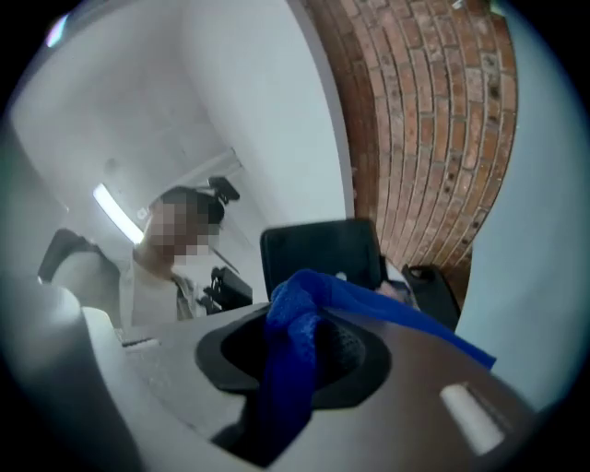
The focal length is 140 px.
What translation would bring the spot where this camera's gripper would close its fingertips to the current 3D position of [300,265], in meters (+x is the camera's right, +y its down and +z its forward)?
(0.011, -0.025, 0.028)

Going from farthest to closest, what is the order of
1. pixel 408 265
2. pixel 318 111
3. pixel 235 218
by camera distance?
pixel 235 218 > pixel 408 265 > pixel 318 111

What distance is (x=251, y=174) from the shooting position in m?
1.452

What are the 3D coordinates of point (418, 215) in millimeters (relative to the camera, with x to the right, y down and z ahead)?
(619, -106, 571)

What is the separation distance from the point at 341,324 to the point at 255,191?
1.799m

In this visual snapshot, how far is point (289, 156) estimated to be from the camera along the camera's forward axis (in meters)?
0.810

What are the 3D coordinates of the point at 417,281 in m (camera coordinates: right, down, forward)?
(0.667, 0.250, 0.605)

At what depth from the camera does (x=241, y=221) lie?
201.7 centimetres

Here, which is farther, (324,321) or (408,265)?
(408,265)

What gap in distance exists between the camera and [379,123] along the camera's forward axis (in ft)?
1.440

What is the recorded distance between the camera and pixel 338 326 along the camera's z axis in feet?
0.230

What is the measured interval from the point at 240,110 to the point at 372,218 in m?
1.223

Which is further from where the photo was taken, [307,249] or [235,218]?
[235,218]

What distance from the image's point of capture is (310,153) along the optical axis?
67.8 centimetres

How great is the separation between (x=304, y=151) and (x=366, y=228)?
0.721 m

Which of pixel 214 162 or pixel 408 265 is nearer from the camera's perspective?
pixel 408 265

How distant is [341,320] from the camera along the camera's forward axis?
75 mm

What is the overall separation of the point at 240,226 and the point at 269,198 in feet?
2.632

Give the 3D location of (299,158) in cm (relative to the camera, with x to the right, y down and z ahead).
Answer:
(2.1, -46.0, 76.1)

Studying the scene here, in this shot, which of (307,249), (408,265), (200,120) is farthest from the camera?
(200,120)

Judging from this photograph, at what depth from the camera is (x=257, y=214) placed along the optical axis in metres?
2.122

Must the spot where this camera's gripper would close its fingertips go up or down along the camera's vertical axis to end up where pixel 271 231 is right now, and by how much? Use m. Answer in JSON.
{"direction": "up", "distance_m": 0.057}

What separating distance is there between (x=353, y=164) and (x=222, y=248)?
6.644ft

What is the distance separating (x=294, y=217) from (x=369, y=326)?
131.6 cm

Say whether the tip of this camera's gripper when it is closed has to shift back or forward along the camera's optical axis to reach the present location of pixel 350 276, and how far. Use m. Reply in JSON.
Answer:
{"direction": "forward", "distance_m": 0.028}

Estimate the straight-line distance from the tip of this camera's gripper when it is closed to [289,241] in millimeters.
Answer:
55

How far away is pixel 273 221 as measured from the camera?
196.8 cm
